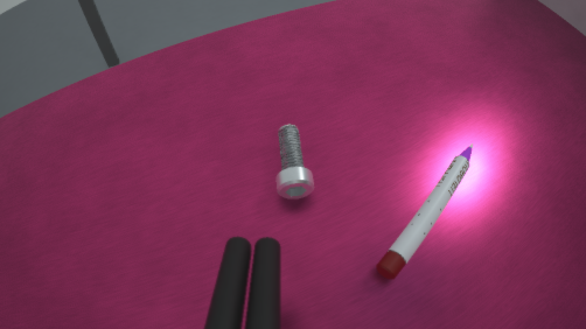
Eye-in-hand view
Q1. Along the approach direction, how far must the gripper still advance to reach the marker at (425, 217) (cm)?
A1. 6.8 cm.

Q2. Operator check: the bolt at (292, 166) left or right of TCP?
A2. Right.

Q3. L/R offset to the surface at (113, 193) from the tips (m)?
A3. 0.123 m left.

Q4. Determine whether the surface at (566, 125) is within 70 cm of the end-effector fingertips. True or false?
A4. True.

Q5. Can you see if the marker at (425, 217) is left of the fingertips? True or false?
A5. False.

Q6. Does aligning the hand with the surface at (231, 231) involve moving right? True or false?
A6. False.

